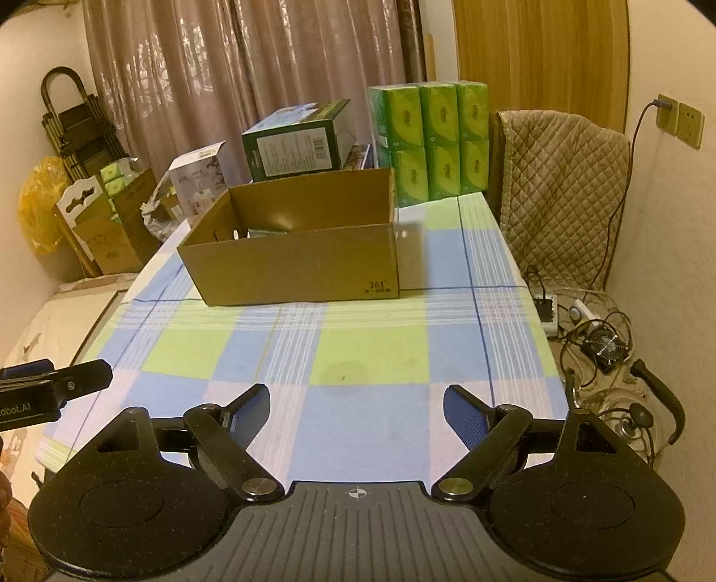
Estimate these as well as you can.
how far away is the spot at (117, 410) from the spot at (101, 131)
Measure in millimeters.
Around 2022 millimeters, point to point.
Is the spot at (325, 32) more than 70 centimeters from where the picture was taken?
Yep.
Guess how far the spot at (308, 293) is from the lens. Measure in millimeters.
Maybe 503 millimeters.
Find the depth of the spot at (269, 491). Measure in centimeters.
Around 5.4 centimeters.
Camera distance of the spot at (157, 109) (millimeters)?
The spot at (157, 109) sits about 1392 millimeters away.
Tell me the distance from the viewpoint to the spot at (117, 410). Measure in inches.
I'd say 15.6 inches.
